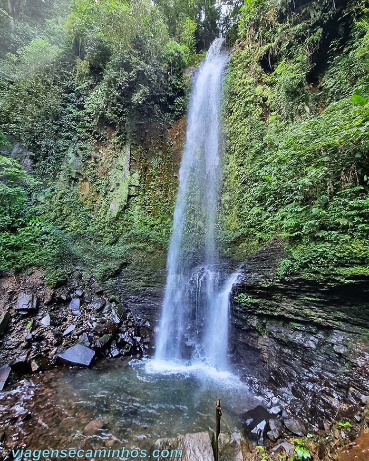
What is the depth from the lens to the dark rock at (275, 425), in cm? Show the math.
Opposite edges: (269, 424), (282, 424)
Real size parallel to the image plane ~ 22.3 cm
Size in the image = 282 - 269 = 13 px
Focal length ~ 200 px
Distance from the camera = focal length * real size / size in the image = 200 * 22.3 / 13 = 343.1 cm
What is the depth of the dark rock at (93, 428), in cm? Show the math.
Opposite edges: (84, 433), (102, 420)
Real size parallel to the image plane ~ 36.1 cm
Size in the image = sqrt((102 - 84)**2 + (433 - 420)**2) = 22 px
Distance from the camera = focal length * real size / size in the image = 200 * 36.1 / 22 = 328.2 cm
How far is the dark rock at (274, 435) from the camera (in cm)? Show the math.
Opposite edges: (268, 431), (276, 441)
Real size parallel to the image plane ~ 20.1 cm
Size in the image = sqrt((276 - 268)**2 + (441 - 431)**2) = 13 px
Distance from the camera = focal length * real size / size in the image = 200 * 20.1 / 13 = 309.2 cm
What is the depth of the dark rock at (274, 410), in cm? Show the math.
Opposite edges: (267, 409), (282, 409)
Real size parallel to the image plane ~ 27.0 cm
Size in the image = 282 - 267 = 15 px
Distance from the camera = focal length * real size / size in the image = 200 * 27.0 / 15 = 360.0 cm
